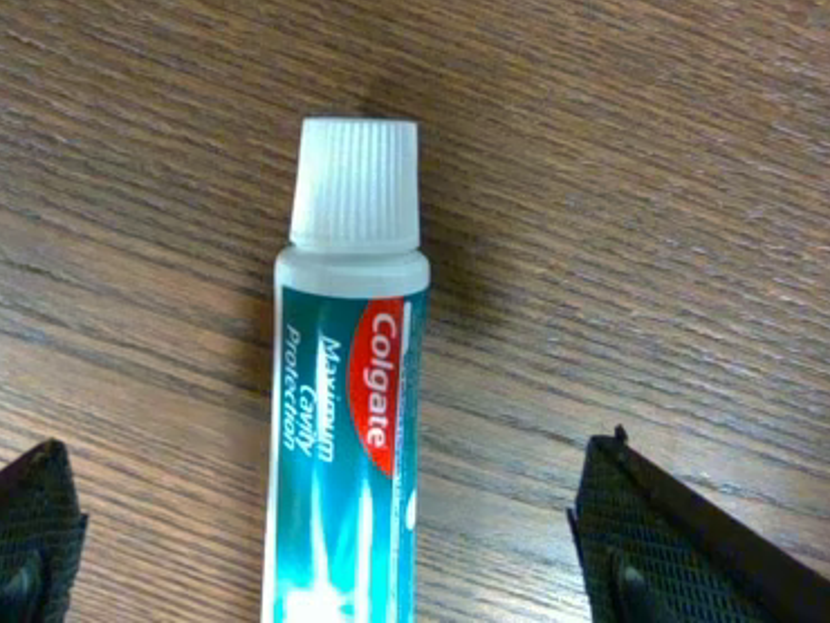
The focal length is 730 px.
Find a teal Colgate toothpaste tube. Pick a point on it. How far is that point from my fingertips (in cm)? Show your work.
Where the fingertips would meet: at (326, 478), depth ≈ 9.5 cm
Teal Colgate toothpaste tube: at (348, 279), depth ≈ 9.6 cm
Ahead = object depth - fingertip depth = 9.6 - 9.5 = 0.1 cm
Right of the fingertips ≈ 0.3 cm
Down from the fingertips ≈ -2.6 cm
Total distance = √(ahead² + right² + down²) = √(0.1² + 0.3² + (-2.6)²) = 2.6 cm
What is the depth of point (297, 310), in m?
0.10
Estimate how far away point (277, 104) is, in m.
0.12
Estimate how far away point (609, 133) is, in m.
0.12
